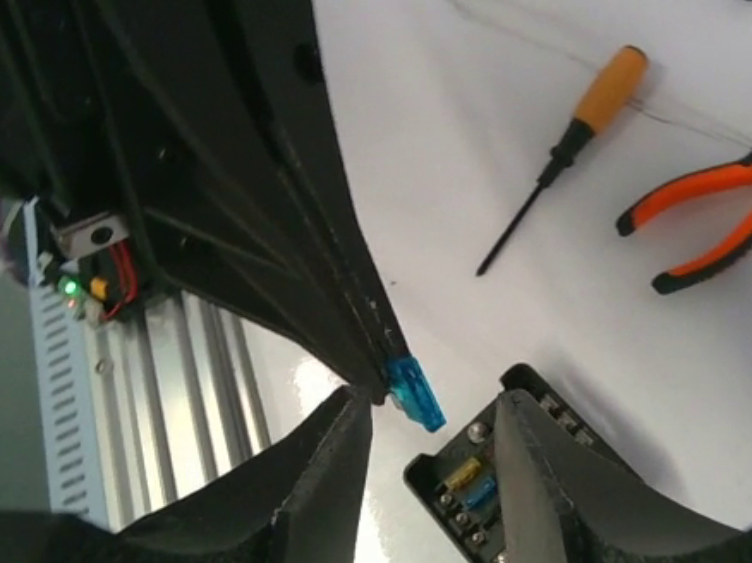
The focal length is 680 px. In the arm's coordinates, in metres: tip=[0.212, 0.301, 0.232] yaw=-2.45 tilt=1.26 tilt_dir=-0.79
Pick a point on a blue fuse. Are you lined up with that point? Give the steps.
Blue fuse: at (483, 491)
Where the gripper would land if lowered straight down: (437, 416)
Gap right in the picture ≈ -0.026 m (measured parallel to the ground, though from here the point appears right of the landing spot)
Gap up in the picture ≈ 0.003 m
Picture right, in the arm's axes = (cos(yaw), sin(yaw)) = (cos(-2.45), sin(-2.45)) = (-0.770, -0.638)
Picture up, in the arm's axes = (-sin(yaw), cos(yaw)) = (0.638, -0.770)
Move = gap right × picture right + gap up × picture up = -0.026 × (-0.770, -0.638) + 0.003 × (0.638, -0.770) = (0.022, 0.014) m
Goal = tip + move = (0.212, 0.301) + (0.022, 0.014) = (0.234, 0.315) m
Distance to move = √(0.022² + 0.014²) = 0.026 m
Lined up (within 0.02 m)? 0.026 ≥ 0.02, so no
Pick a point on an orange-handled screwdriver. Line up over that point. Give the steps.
Orange-handled screwdriver: at (617, 83)
Where the gripper would land if lowered straight down: (437, 416)
Gap right in the picture ≈ 0.058 m
Gap up in the picture ≈ 0.233 m
Picture right, in the arm's axes = (cos(yaw), sin(yaw)) = (cos(-2.45), sin(-2.45)) = (-0.770, -0.638)
Picture up, in the arm's axes = (-sin(yaw), cos(yaw)) = (0.638, -0.770)
Move = gap right × picture right + gap up × picture up = 0.058 × (-0.770, -0.638) + 0.233 × (0.638, -0.770) = (0.104, -0.216) m
Goal = tip + move = (0.212, 0.301) + (0.104, -0.216) = (0.316, 0.085) m
Distance to move = √(0.104² + (-0.216)²) = 0.240 m
Lined up to begin with (within 0.02 m)? 0.240 ≥ 0.02, so no
